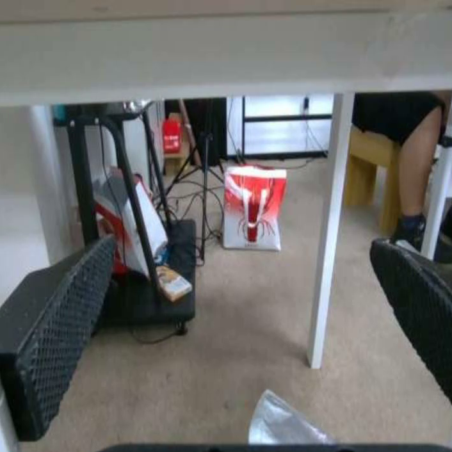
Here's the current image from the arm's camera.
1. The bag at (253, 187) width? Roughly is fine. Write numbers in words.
one foot
